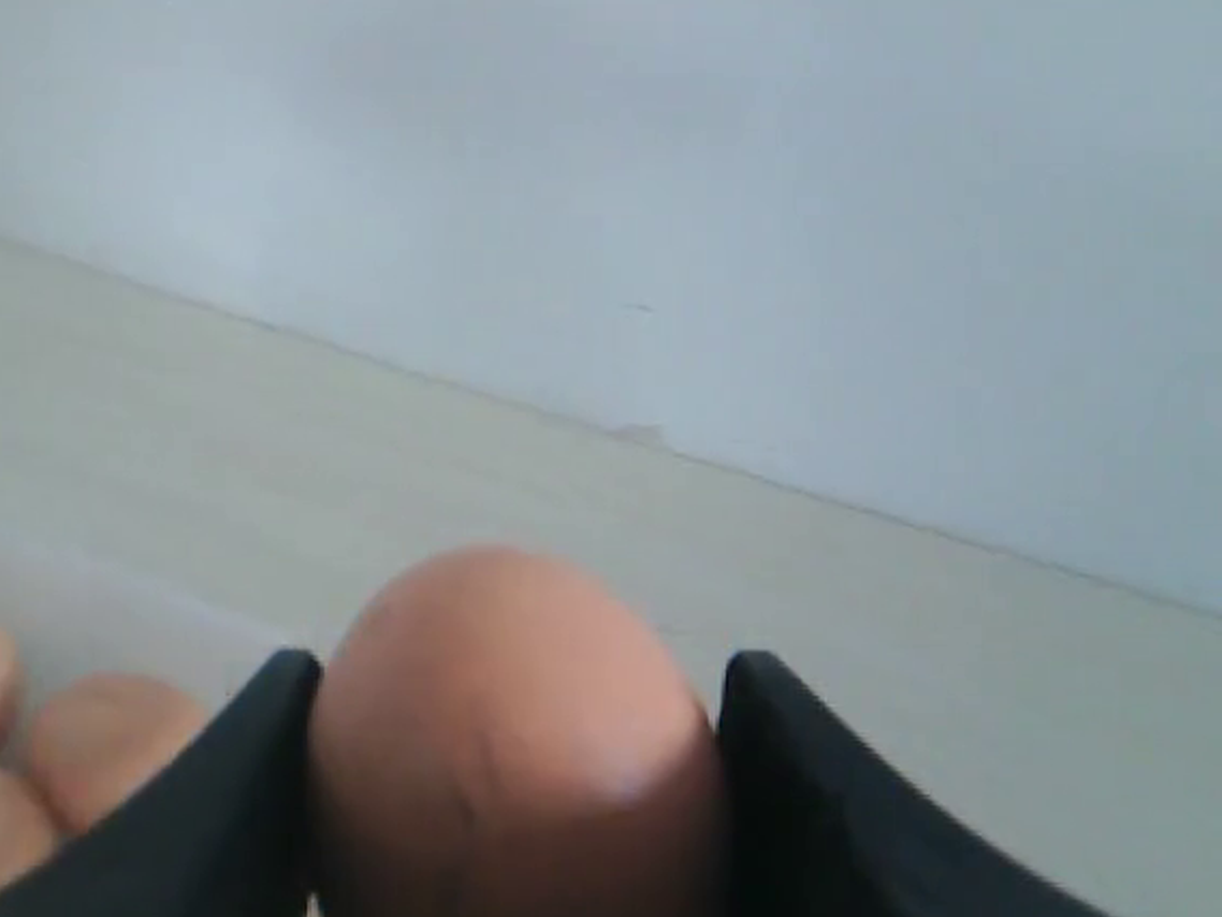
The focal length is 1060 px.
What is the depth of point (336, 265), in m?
0.503
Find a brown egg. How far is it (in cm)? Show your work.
Position in the image: (518, 789)
Endpoints: (310, 776), (722, 776)
Size in pixels = 722 − 310 = 412 px
Real size ≈ 3.9 cm
Distance from the camera = focal length × real size / size in pixels = 1060 × 3.9 / 412 = 10.0 cm
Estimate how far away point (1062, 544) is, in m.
0.433
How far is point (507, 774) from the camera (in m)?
0.094
